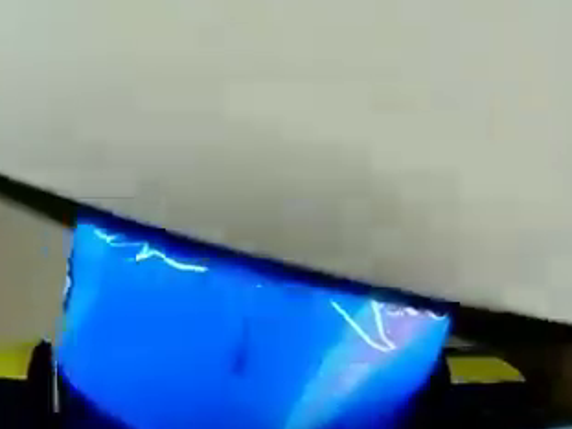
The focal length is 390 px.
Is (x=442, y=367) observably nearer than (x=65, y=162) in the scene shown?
No

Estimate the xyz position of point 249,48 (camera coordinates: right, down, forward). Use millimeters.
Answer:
(-5, -25, 55)

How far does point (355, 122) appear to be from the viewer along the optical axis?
5.5 centimetres

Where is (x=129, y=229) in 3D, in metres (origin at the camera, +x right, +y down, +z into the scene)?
(-0.036, 0.004, 0.085)

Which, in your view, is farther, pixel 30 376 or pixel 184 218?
pixel 30 376

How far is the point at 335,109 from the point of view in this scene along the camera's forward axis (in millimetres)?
55

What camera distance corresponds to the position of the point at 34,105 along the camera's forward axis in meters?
0.05

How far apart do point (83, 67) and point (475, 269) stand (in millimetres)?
70

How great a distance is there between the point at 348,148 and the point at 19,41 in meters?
0.06

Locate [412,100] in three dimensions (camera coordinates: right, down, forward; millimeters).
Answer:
(20, -17, 55)

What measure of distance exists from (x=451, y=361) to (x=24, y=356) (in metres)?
0.11

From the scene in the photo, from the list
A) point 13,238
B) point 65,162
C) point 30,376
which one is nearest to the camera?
point 65,162

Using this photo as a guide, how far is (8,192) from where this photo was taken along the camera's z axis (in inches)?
5.39

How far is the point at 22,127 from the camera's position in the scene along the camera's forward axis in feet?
0.17

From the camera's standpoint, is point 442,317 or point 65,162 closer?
point 65,162

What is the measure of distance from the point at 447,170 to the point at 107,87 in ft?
0.18

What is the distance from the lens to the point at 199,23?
5.5cm

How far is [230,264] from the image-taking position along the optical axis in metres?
0.09

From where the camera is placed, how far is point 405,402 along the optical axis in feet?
0.27

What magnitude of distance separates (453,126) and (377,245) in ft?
0.07

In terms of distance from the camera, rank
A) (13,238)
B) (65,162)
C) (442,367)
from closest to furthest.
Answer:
1. (65,162)
2. (442,367)
3. (13,238)

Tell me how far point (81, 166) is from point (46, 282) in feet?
0.38

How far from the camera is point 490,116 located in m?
0.06
